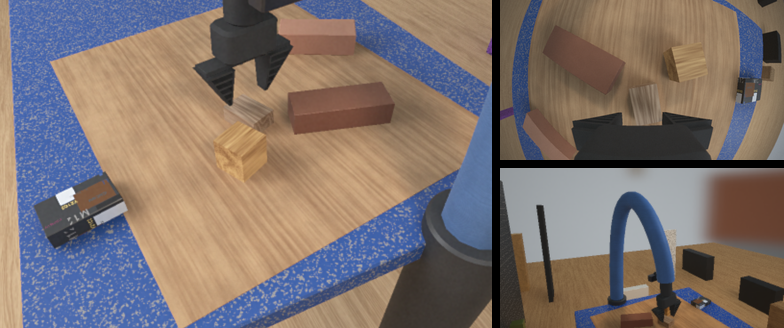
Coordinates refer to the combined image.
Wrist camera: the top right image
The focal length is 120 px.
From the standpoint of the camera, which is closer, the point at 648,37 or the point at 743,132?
the point at 648,37

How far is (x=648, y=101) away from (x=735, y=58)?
7.49 inches

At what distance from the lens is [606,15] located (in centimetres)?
15.6

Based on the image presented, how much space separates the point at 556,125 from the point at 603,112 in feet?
0.36

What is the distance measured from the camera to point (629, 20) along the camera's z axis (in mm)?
159

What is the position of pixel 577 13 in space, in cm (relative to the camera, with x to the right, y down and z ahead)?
(-11.0, -11.3, 15.3)

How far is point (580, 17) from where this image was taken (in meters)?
0.15

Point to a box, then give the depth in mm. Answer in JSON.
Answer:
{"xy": [748, 90], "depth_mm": 158}

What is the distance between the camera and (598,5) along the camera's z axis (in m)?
0.15

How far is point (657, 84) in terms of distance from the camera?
169 mm

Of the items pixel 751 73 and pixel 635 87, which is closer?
pixel 635 87

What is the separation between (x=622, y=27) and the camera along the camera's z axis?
160 millimetres

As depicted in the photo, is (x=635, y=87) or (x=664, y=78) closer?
(x=635, y=87)

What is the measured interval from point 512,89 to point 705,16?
0.45 m

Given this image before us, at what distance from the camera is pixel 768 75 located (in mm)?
721

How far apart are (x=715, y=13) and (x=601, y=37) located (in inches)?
8.33

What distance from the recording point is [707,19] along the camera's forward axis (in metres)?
0.17

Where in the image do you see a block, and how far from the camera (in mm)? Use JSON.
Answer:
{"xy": [645, 103], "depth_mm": 148}

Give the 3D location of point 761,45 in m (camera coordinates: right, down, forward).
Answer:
(0.311, -0.090, 0.178)
